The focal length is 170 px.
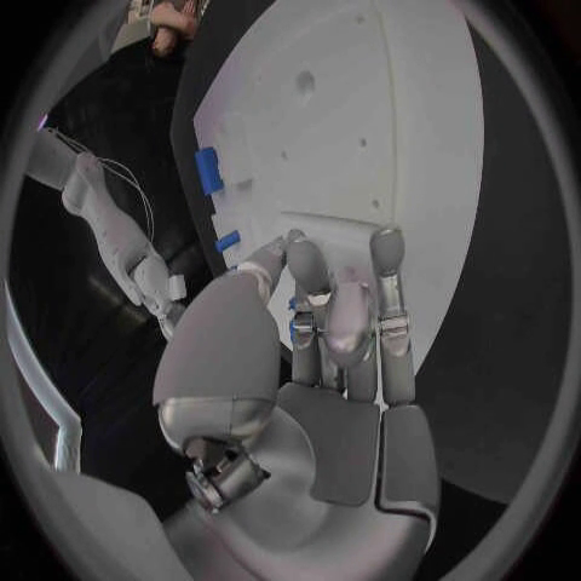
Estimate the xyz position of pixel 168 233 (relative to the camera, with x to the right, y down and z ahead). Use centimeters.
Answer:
(-71.3, -26.8, 77.1)

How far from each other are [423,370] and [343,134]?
167 millimetres

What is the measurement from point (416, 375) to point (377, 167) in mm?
150

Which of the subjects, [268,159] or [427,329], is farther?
[268,159]

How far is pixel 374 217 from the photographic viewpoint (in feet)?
0.299

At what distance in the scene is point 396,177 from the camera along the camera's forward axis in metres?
0.076

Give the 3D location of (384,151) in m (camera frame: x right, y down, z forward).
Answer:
(0.051, -0.061, 0.070)

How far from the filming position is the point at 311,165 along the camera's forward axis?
10.7 centimetres

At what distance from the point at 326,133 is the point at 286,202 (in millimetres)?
64

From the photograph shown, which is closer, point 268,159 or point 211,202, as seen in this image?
point 268,159

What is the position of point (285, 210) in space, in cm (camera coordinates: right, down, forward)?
(-0.6, -6.1, 14.8)

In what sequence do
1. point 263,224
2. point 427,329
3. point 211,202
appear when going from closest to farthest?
point 427,329, point 263,224, point 211,202

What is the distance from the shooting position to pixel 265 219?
18.7cm

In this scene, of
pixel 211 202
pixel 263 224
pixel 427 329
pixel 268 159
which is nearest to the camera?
pixel 427 329

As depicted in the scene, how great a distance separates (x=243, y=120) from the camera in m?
0.135

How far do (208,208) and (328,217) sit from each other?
1.129 feet

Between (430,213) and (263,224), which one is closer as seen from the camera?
(430,213)

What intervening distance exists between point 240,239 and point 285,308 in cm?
10.9

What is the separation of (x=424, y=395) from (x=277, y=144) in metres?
0.240

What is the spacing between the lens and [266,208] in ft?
0.579

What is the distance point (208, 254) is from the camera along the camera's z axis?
565 millimetres

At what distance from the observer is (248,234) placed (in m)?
0.218

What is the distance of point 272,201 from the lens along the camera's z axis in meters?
0.163
